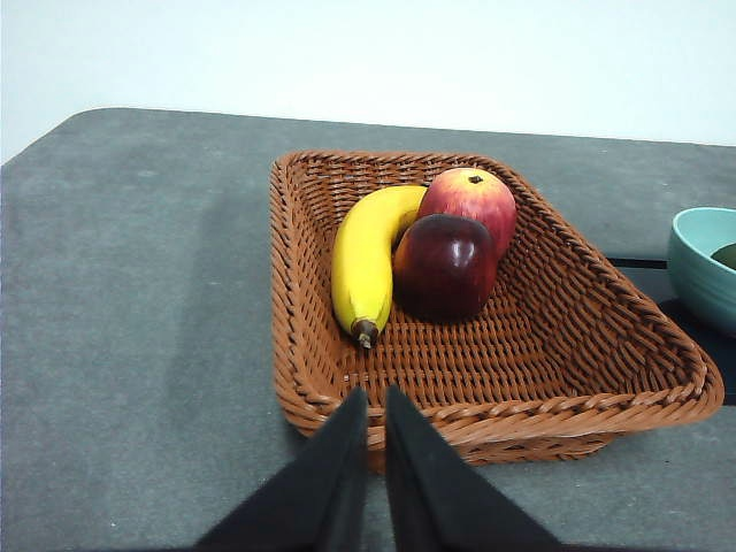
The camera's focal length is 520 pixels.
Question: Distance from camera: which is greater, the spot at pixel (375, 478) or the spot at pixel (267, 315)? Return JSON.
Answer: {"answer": "spot at pixel (267, 315)"}

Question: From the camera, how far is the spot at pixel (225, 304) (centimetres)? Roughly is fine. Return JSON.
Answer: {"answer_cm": 34}

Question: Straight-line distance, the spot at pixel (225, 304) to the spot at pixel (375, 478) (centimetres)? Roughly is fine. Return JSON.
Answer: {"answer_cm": 16}

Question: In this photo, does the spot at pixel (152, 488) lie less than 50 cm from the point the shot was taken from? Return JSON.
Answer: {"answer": true}

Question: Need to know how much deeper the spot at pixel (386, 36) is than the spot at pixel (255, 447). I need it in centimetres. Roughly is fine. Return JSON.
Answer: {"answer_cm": 39}

